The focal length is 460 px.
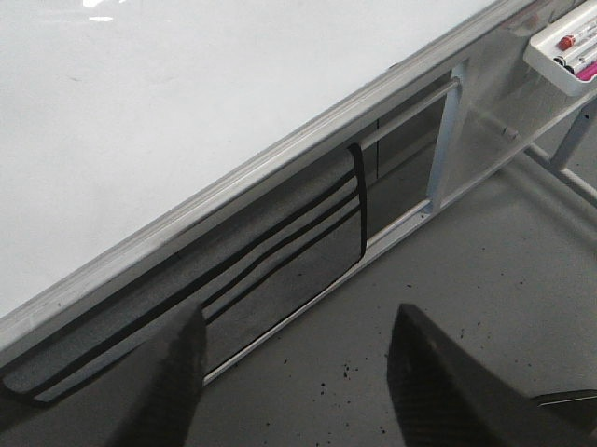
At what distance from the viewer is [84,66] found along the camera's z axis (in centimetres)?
27.5

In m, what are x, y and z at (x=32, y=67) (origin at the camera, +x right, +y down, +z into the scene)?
(-0.153, -0.079, 0.266)

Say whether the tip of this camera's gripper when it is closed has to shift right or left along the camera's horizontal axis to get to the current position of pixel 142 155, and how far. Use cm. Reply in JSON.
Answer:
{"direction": "left", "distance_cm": 10.3}

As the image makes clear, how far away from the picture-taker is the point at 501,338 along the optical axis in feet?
3.332

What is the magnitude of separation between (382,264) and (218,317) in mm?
680

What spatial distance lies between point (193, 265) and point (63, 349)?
0.128 m

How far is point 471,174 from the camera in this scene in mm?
741

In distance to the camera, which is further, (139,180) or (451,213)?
(451,213)

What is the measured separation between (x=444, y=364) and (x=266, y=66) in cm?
27.0

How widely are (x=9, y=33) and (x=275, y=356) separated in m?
0.921

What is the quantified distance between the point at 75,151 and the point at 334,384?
871 millimetres

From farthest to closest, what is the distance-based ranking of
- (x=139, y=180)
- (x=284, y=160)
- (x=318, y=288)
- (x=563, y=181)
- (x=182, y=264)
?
(x=563, y=181)
(x=318, y=288)
(x=182, y=264)
(x=284, y=160)
(x=139, y=180)

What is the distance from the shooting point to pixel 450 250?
1134 millimetres

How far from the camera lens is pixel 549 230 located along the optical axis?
3.696 feet

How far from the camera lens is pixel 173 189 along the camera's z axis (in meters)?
0.319

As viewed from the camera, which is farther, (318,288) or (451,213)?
(451,213)

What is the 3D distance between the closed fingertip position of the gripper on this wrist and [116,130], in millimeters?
224

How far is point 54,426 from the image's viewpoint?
6.3 cm

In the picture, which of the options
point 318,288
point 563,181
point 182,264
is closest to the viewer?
point 182,264

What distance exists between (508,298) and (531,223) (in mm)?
211

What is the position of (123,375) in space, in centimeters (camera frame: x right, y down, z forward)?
(-2.9, 2.9, 7.8)

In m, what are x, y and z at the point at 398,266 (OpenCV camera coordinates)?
(0.245, 0.153, 1.130)

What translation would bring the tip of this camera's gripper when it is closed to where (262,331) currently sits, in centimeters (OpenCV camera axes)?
(-5.1, 14.6, 53.6)

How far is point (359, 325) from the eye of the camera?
1.071 metres

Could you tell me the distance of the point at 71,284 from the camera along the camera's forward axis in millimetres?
309

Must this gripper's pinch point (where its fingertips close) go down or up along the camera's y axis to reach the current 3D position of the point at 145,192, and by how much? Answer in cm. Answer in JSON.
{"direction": "up", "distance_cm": 4.1}

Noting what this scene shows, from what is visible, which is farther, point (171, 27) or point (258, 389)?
point (258, 389)
